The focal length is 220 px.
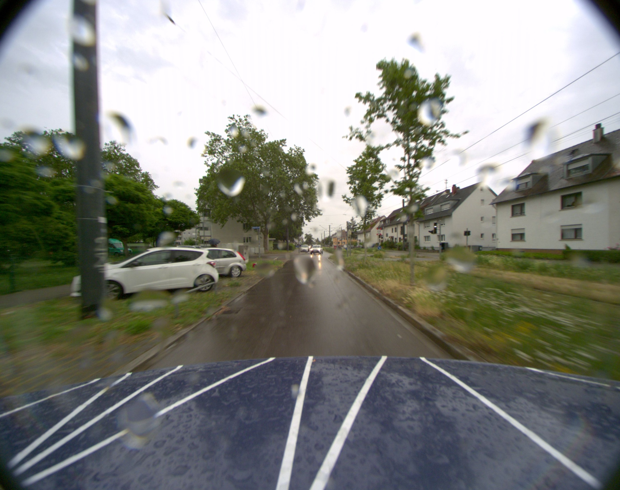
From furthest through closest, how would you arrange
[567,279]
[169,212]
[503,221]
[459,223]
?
[459,223], [503,221], [169,212], [567,279]

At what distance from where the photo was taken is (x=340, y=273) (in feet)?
39.7

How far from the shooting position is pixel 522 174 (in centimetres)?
2674

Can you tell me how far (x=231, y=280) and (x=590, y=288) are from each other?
13.8m

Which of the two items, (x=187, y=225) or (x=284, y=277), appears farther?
(x=187, y=225)

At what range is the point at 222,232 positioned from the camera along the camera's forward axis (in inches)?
1630

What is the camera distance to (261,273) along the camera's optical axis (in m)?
12.9

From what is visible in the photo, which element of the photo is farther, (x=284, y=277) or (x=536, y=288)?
(x=284, y=277)

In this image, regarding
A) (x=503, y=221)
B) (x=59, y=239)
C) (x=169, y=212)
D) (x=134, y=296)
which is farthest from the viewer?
(x=503, y=221)

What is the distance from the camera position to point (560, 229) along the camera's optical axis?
2019 cm

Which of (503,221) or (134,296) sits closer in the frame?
(134,296)

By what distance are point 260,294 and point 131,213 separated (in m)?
8.55

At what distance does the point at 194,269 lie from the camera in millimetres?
7082

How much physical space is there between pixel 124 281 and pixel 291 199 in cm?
2650

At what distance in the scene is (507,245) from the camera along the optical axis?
1005 inches

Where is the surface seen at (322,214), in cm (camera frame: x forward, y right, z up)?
(3544, 179, 542)

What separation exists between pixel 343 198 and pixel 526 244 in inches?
981

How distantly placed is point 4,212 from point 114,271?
4070mm

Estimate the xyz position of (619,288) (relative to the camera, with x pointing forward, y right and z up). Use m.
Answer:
(7.45, 10.56, -1.41)

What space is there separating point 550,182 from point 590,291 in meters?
21.7

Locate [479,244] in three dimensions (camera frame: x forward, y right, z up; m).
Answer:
(35.24, 27.32, 0.41)

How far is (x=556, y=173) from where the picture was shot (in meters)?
21.7

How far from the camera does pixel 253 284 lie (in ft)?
31.0
